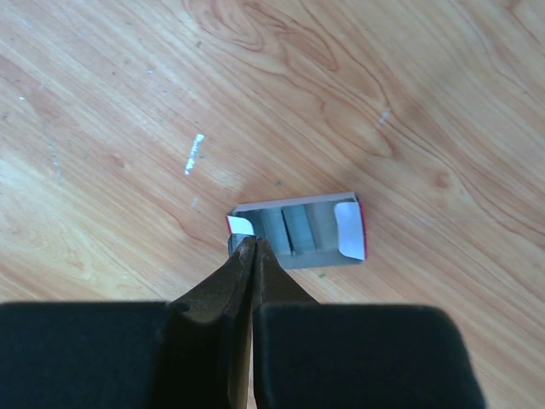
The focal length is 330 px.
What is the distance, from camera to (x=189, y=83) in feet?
0.567

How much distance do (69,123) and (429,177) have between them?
0.673 ft

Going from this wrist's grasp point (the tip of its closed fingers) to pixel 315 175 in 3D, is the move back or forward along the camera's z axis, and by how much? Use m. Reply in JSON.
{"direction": "forward", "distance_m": 0.035}

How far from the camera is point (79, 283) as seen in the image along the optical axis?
0.791 feet

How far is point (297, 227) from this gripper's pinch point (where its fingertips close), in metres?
0.046

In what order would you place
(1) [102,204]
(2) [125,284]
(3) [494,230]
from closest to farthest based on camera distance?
(3) [494,230], (1) [102,204], (2) [125,284]

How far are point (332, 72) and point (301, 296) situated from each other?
0.119m

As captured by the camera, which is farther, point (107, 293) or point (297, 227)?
point (107, 293)

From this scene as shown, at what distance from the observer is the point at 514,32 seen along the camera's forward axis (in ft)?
0.474

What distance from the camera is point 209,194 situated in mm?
198

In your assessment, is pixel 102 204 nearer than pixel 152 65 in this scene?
No

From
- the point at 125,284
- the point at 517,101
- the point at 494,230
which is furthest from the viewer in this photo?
the point at 125,284

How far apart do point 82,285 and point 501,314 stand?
0.935 ft

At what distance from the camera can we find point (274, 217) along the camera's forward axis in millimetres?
188

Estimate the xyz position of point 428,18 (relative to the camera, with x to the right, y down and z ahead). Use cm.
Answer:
(7.1, -8.2, 14.7)

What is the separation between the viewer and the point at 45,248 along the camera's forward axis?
232 millimetres

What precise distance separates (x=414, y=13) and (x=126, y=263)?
22.2 centimetres

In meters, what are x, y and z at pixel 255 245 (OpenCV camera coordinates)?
(-0.006, 0.018, 0.134)

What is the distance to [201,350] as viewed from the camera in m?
0.047

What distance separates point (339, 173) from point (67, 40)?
6.31 inches

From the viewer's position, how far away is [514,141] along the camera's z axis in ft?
0.532

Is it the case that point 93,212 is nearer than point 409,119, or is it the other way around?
point 409,119

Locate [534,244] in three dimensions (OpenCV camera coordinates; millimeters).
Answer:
(147, 24, 182)

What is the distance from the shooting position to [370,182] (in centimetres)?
18.1

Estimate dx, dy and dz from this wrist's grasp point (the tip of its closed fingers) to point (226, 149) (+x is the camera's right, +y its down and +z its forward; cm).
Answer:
(-1.8, -4.9, 3.6)

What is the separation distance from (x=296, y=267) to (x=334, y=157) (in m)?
0.069

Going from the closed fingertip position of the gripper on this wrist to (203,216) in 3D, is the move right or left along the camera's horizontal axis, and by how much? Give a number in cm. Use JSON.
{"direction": "left", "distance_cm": 3.4}
